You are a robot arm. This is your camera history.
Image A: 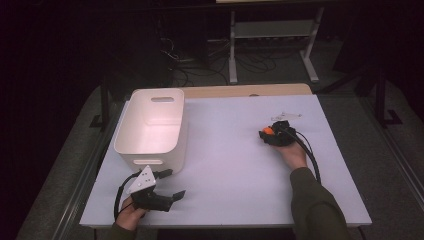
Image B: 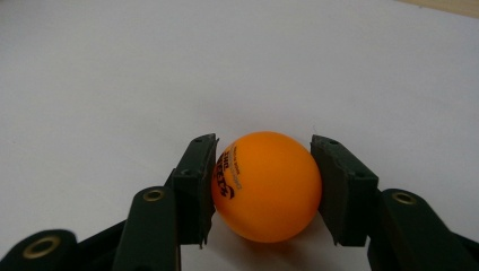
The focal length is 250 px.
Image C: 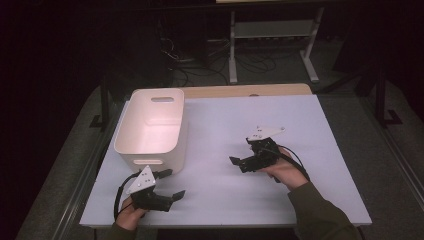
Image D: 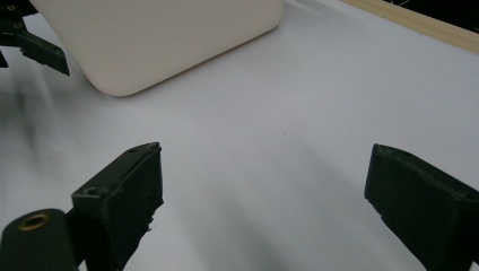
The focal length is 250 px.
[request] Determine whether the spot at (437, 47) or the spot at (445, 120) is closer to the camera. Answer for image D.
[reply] spot at (445, 120)
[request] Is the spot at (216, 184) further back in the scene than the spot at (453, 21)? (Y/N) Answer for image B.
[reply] N
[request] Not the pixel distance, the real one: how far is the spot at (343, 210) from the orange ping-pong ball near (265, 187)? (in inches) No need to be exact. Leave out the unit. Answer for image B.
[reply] 1
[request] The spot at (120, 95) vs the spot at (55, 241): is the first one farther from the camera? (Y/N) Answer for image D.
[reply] Y
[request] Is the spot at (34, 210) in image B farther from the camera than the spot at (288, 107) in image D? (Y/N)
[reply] N
